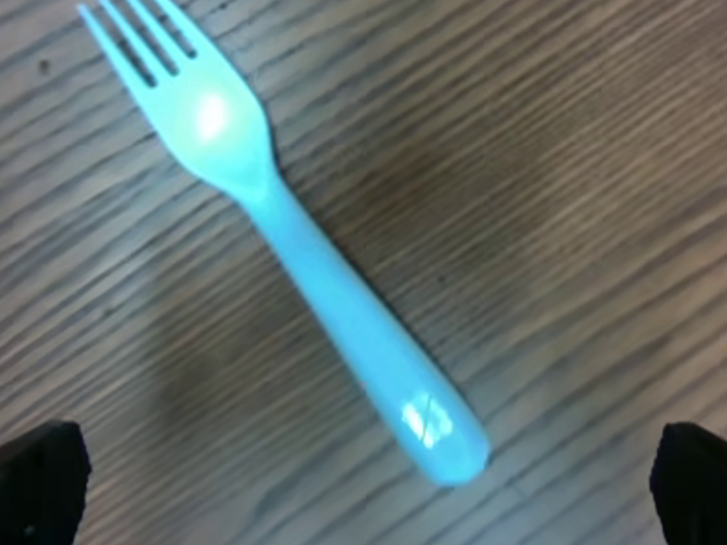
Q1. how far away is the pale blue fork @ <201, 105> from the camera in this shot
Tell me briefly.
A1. In this image, the depth of the pale blue fork @ <201, 105> is roughly 145 millimetres.

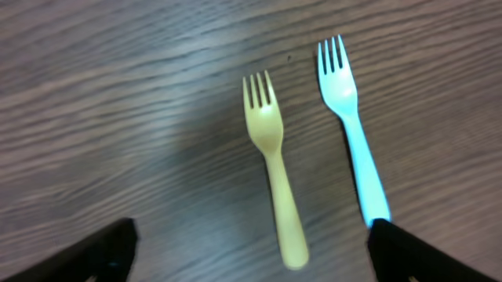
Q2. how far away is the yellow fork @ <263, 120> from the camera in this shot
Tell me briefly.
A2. In this image, the depth of the yellow fork @ <263, 120> is roughly 181 millimetres.

